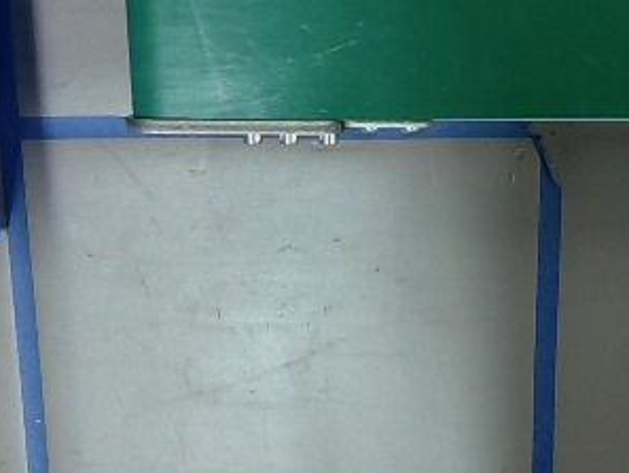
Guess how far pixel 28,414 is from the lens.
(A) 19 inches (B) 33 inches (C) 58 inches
A
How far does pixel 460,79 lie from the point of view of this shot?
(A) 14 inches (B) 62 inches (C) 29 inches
A
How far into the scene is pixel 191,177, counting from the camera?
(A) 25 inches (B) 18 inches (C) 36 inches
B
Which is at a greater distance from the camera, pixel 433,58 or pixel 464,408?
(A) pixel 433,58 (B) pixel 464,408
B
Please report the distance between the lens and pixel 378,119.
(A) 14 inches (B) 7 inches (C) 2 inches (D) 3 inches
A
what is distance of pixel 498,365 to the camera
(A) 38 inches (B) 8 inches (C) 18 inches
C
